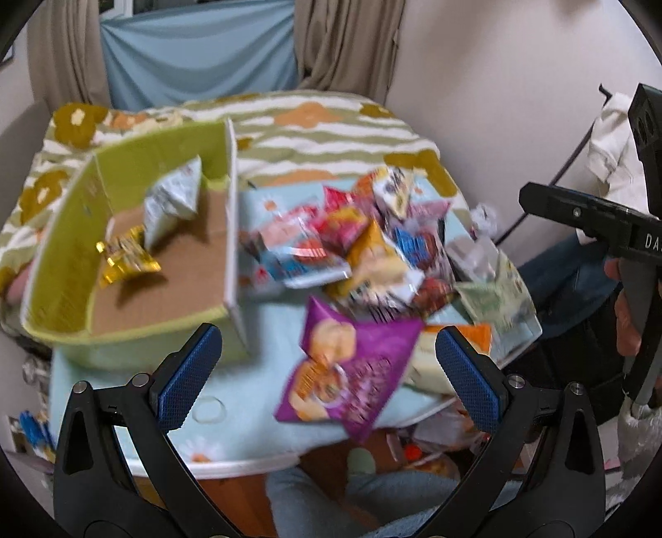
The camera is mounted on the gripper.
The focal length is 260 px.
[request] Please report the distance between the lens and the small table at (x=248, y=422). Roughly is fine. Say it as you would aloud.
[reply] twenty-two centimetres
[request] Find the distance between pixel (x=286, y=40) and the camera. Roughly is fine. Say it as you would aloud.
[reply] one hundred eight centimetres
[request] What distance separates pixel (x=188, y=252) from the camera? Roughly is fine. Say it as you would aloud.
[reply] thirty-two centimetres
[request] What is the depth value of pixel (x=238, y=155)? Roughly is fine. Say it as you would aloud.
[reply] seventy-three centimetres
